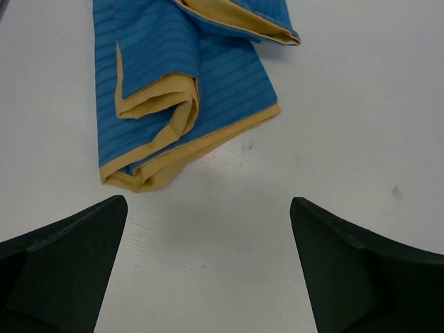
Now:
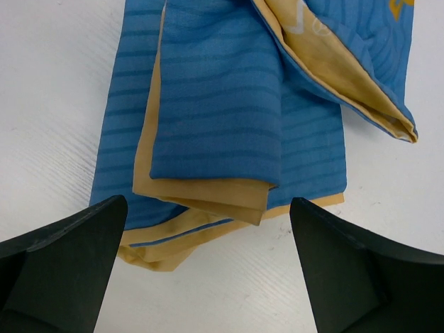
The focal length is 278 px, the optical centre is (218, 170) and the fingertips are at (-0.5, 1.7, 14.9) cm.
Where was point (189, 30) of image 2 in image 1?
[131, 21]
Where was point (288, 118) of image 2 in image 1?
[215, 60]
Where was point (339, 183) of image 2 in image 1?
[270, 97]
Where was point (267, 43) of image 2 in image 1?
[173, 8]
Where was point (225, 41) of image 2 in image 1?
[150, 16]
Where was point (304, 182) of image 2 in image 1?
[244, 103]
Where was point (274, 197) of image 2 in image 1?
[225, 118]
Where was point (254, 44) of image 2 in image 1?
[165, 10]
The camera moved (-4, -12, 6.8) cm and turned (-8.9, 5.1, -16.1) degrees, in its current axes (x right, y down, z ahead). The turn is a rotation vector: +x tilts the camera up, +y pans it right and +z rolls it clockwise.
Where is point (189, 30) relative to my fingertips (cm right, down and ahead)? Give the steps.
Same point in image 1: (131, 21)
Lens distortion: small
Without the rotation = (131, 21) rotated by (8.9, -5.1, 16.1) degrees = (150, -71)
Disparity in y = -71 - 30 = -101 px
Pixels from centre = -71 - 170 = -241 px
Depth = (focal length * move down - pixels from centre * move ahead) / disparity = (278 * (-12) - (-241) * 6.8) / (-101) = (-3336 - (-1638.8)) / (-101) = -1697.2 / (-101) = 16.8 cm
Right of the camera = (x - centre x) * depth / focal length = (189 - 218) * 16.8 / 278 = -1.8 cm
Down from the camera = (y - centre y) * depth / focal length = (30 - 170) * 16.8 / 278 = -8.5 cm
From the fingertips = (right, down, depth) - fingertips = (-1.8, -8.5, 16.8) - (-0.5, 1.7, 14.9) = (-1.3, -10.2, 1.9) cm
Between the fingers? no
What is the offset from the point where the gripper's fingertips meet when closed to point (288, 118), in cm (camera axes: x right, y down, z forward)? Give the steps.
Same point in image 1: (215, 60)
Lens distortion: small
Without the rotation = (215, 60) rotated by (8.9, -5.1, 16.1) degrees = (229, 7)
Disparity in y = 7 - 118 = -111 px
Pixels from centre = 7 - 170 = -163 px
Depth = (focal length * move down - pixels from centre * move ahead) / disparity = (278 * (-12) - (-163) * 6.8) / (-111) = (-3336 - (-1108.4)) / (-111) = -2227.6 / (-111) = 20.1 cm
Right of the camera = (x - centre x) * depth / focal length = (288 - 218) * 20.1 / 278 = 5.1 cm
Down from the camera = (y - centre y) * depth / focal length = (118 - 170) * 20.1 / 278 = -3.8 cm
From the fingertips = (right, down, depth) - fingertips = (5.1, -3.8, 20.1) - (-0.5, 1.7, 14.9) = (5.6, -5.5, 5.2) cm
Between the fingers? no
